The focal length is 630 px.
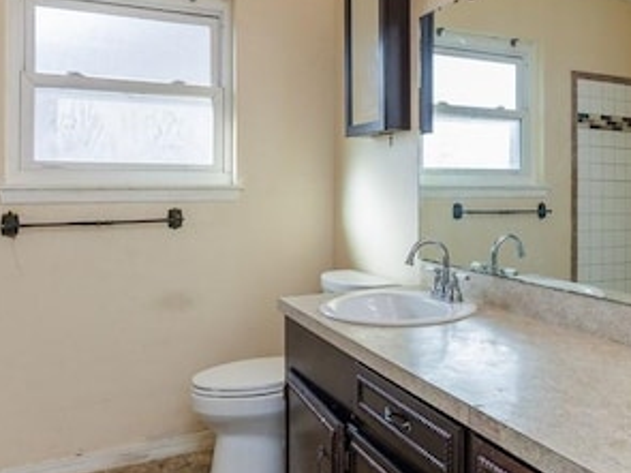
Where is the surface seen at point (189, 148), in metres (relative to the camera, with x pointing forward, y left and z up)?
(3.03, 0.55, 0.41)

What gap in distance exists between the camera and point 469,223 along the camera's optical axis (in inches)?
84.6

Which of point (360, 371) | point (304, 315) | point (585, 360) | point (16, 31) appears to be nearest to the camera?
point (585, 360)

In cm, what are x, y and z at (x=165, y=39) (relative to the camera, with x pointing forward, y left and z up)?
(297, 65, 90)

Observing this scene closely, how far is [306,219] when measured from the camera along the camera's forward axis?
124 inches

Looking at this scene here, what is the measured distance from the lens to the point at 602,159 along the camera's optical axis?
62.2 inches

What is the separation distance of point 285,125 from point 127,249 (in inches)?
34.9

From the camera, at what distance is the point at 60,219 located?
2.81 metres

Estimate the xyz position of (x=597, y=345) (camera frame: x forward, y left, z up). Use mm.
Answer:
(1430, -675, -262)

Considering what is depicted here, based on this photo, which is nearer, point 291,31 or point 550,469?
point 550,469

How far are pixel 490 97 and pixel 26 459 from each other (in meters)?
2.32

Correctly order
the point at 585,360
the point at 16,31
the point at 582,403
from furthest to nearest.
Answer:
the point at 16,31
the point at 585,360
the point at 582,403

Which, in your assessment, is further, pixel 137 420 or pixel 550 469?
pixel 137 420

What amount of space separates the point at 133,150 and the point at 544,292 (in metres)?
1.95

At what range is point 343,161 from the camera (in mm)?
3080

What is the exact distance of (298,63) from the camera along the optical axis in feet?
10.1

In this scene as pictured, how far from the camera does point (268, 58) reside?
9.93 ft

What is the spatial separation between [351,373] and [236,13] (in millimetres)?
1982

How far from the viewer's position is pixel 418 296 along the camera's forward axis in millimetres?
2112

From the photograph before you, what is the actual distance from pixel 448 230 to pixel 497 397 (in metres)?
1.17

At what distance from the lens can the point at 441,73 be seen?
2.25m

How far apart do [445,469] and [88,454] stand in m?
2.14

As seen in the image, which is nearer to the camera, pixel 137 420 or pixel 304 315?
pixel 304 315
